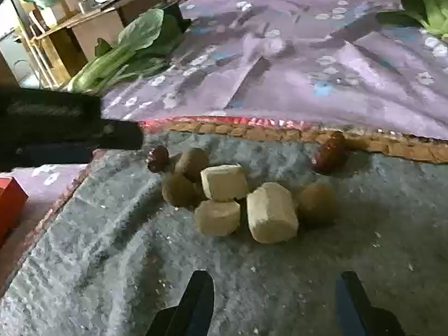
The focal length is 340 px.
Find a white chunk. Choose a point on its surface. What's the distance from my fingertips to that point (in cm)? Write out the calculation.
Where the fingertips would meet: pixel (272, 288), depth ~ 12.9 cm
White chunk: pixel (273, 221), depth ~ 17.7 cm
Forward = object depth - fingertip depth = 17.7 - 12.9 = 4.8 cm
Right of the fingertips ~ 0.1 cm
Down from the fingertips ~ -2.3 cm
Straight-line distance = sqrt(forward**2 + right**2 + down**2) = sqrt(4.8**2 + 0.1**2 + (-2.3)**2) = 5.3 cm
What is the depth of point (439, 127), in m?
0.22
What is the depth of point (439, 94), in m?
0.26
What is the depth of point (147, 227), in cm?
22.3
